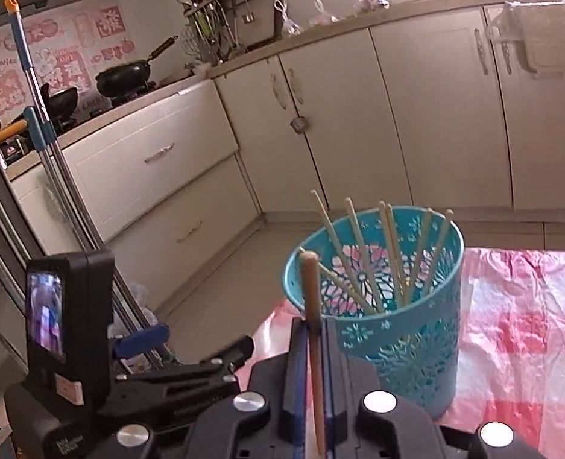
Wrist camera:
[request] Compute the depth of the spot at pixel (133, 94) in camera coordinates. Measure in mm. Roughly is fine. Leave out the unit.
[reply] 1448
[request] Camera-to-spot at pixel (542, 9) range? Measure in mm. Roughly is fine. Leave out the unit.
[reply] 604
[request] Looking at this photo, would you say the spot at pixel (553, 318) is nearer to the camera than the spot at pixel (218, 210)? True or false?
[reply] true
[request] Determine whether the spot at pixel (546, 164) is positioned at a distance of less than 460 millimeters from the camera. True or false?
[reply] false
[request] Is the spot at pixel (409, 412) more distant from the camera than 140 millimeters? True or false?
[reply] false
